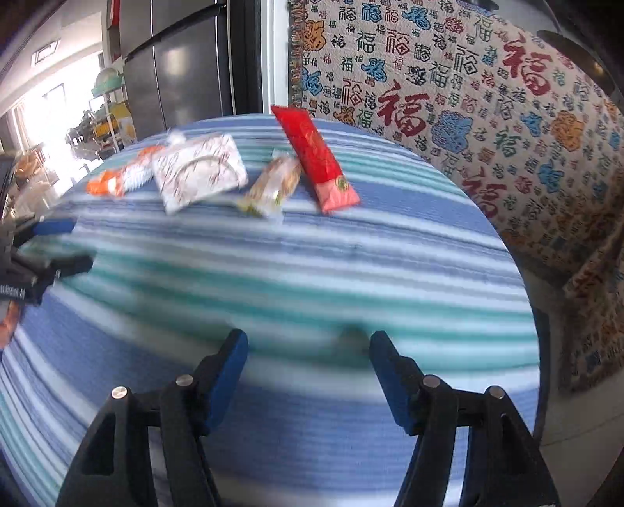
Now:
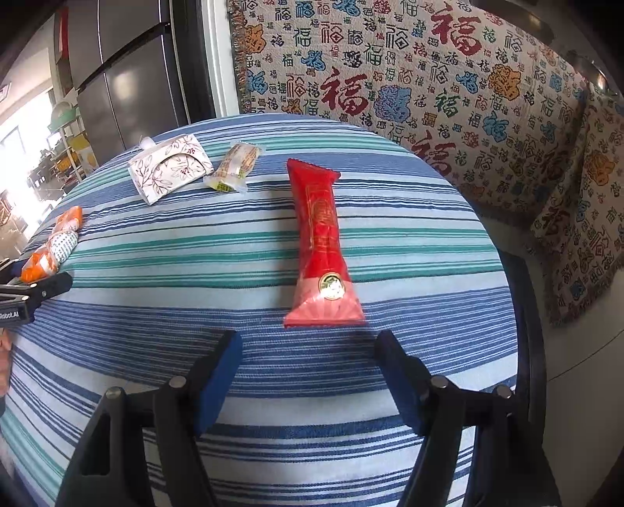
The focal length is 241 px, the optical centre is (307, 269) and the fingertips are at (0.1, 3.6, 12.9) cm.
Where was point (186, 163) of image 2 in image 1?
[217, 169]
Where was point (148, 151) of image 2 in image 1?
[176, 147]
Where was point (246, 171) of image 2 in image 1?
[285, 194]
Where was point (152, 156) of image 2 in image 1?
[179, 155]
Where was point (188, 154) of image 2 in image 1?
[221, 159]
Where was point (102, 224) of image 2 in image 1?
[116, 220]
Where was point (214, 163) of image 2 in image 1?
[250, 173]
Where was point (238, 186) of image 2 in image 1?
[273, 214]
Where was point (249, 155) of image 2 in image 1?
[291, 173]
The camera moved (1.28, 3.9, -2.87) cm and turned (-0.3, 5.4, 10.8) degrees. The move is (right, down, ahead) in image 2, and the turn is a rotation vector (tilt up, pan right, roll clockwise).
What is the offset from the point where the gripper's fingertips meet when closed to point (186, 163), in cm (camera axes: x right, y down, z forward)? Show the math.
In image 1: (217, 169)
Lens distortion: too large to triangulate
Depth by eye ≈ 21.7 cm
Right of the camera ≈ -13.0 cm
Down from the camera ≈ -11.4 cm
Offset = (right, down, depth) - fingertips = (-13.0, -11.4, 21.7) - (0.1, 3.6, 12.9) = (-13.1, -15.0, 8.8) cm
Between the fingers? no
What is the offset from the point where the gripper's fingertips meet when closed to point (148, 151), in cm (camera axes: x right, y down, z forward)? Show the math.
In image 1: (176, 147)
Lens distortion: too large to triangulate
Depth by eye ≈ 19.3 cm
Right of the camera ≈ -17.0 cm
Down from the camera ≈ -12.6 cm
Offset = (right, down, depth) - fingertips = (-17.0, -12.6, 19.3) - (0.1, 3.6, 12.9) = (-17.1, -16.2, 6.4) cm
Between the fingers? no
